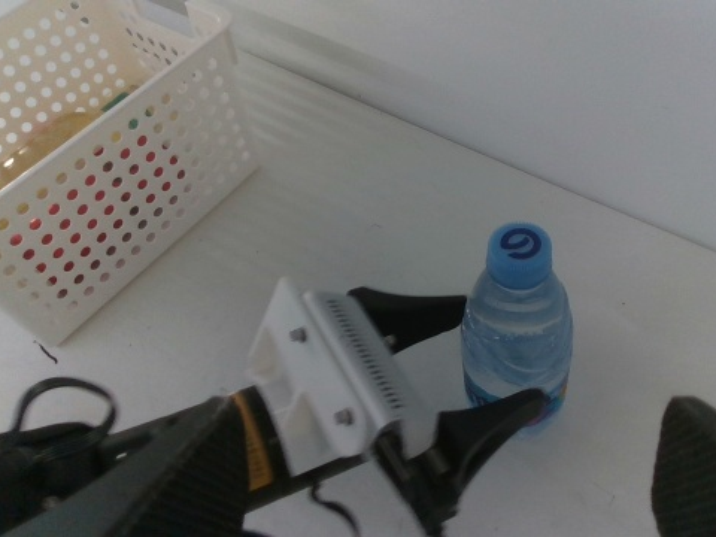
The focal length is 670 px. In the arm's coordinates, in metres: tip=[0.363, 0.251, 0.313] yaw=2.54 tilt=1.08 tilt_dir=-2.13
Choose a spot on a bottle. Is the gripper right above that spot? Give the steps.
Bottle: pixel (516, 322)
Going straight down, the gripper lands: below the picture
Offset right in the picture ≈ 0.033 m
Offset up in the picture ≈ 0.156 m
Picture right, in the arm's axes = (cos(yaw), sin(yaw)) = (cos(2.54), sin(2.54)) = (-0.824, 0.566)
Picture up, in the arm's axes = (-sin(yaw), cos(yaw)) = (-0.566, -0.824)
Move = offset right × picture right + offset up × picture up = 0.033 × (-0.824, 0.566) + 0.156 × (-0.566, -0.824) = (-0.115, -0.110) m
Target = tip + move = (0.363, 0.251) + (-0.115, -0.110) = (0.248, 0.141) m
Distance to move = √((-0.115)² + (-0.110)²) = 0.159 m
Lined up (within 0.02 m)? 0.159 ≥ 0.02, so no
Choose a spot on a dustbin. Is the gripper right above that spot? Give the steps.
Dustbin: pixel (117, 164)
Going straight down, the gripper lands: below the picture
Offset right in the picture ≈ -0.223 m
Offset up in the picture ≈ 0.305 m
Picture right, in the arm's axes = (cos(yaw), sin(yaw)) = (cos(2.54), sin(2.54)) = (-0.824, 0.566)
Picture up, in the arm's axes = (-sin(yaw), cos(yaw)) = (-0.566, -0.824)
Move = offset right × picture right + offset up × picture up = -0.223 × (-0.824, 0.566) + 0.305 × (-0.566, -0.824) = (0.011, -0.378) m
Target = tip + move = (0.363, 0.251) + (0.011, -0.378) = (0.374, -0.127) m
Distance to move = √(0.011² + (-0.378)²) = 0.378 m
Lined up (within 0.02 m)? 0.378 ≥ 0.02, so no
